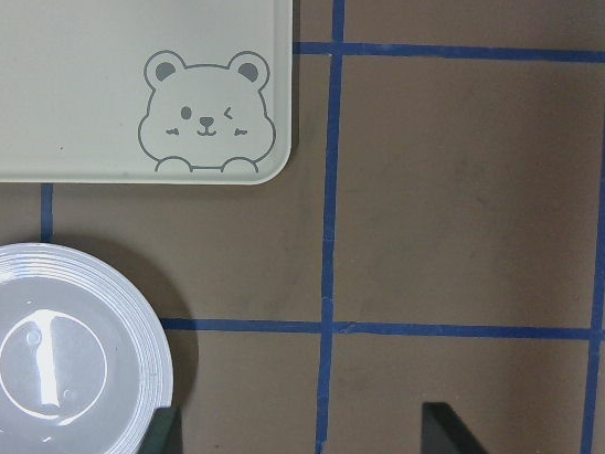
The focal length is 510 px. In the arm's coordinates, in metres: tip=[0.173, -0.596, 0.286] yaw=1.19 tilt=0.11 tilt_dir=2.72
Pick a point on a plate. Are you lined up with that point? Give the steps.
Plate: at (40, 373)
Spot straight below the gripper: (275, 306)
Gap right in the picture: about -0.206 m
Gap up in the picture: about -0.052 m
Picture right, in the arm's axes = (cos(yaw), sin(yaw)) = (cos(1.19), sin(1.19)) = (0.372, 0.928)
Picture up, in the arm's axes = (-sin(yaw), cos(yaw)) = (-0.928, 0.372)
Move = gap right * picture right + gap up * picture up = -0.206 * (0.372, 0.928) + (-0.052) * (-0.928, 0.372) = (-0.028, -0.211) m
Goal = tip + move = (0.173, -0.596) + (-0.028, -0.211) = (0.145, -0.807) m
Distance to move = sqrt((-0.028)^2 + (-0.211)^2) = 0.213 m
Lined up (within 0.02 m)? 0.213 >= 0.02, so no
